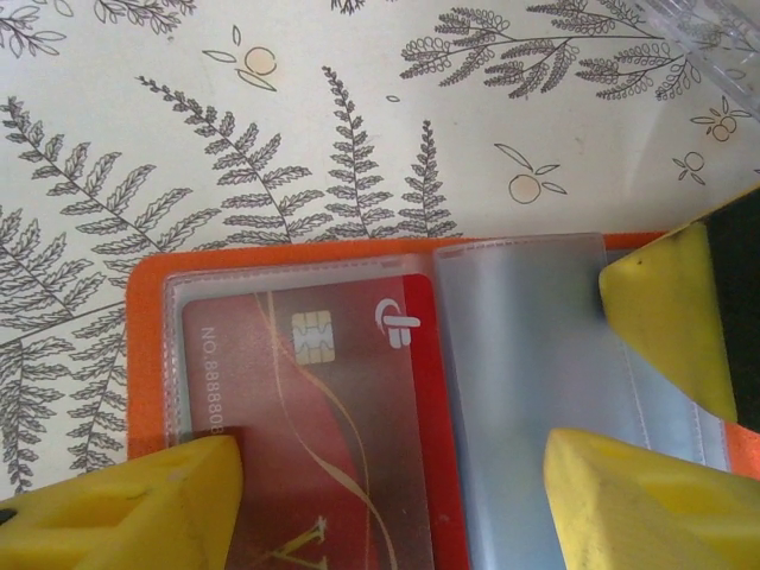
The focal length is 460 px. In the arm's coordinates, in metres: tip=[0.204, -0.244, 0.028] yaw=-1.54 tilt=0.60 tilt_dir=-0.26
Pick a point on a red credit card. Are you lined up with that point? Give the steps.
Red credit card: pixel (321, 404)
Spot straight below the gripper: (388, 450)
Gap right in the picture ≈ -0.015 m
Gap up in the picture ≈ 0.009 m
Picture right, in the arm's axes = (cos(yaw), sin(yaw)) = (cos(-1.54), sin(-1.54)) = (0.031, -1.000)
Picture up, in the arm's axes = (-sin(yaw), cos(yaw)) = (1.000, 0.031)
Move = gap right × picture right + gap up × picture up = -0.015 × (0.031, -1.000) + 0.009 × (1.000, 0.031) = (0.009, 0.015) m
New position = tip + move = (0.204, -0.244) + (0.009, 0.015) = (0.213, -0.229) m
Length of the move = √(0.009² + 0.015²) = 0.017 m
Lined up (within 0.02 m)? 0.017 < 0.02, so yes
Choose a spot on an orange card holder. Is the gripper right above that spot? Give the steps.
Orange card holder: pixel (149, 356)
Spot straight below the gripper: (388, 450)
Gap right in the picture ≈ -0.051 m
Gap up in the picture ≈ 0.021 m
Picture right, in the arm's axes = (cos(yaw), sin(yaw)) = (cos(-1.54), sin(-1.54)) = (0.031, -1.000)
Picture up, in the arm's axes = (-sin(yaw), cos(yaw)) = (1.000, 0.031)
Move = gap right × picture right + gap up × picture up = -0.051 × (0.031, -1.000) + 0.021 × (1.000, 0.031) = (0.019, 0.052) m
New position = tip + move = (0.204, -0.244) + (0.019, 0.052) = (0.223, -0.192) m
Length of the move = √(0.019² + 0.052²) = 0.055 m
Lined up (within 0.02 m)? 0.055 ≥ 0.02, so no
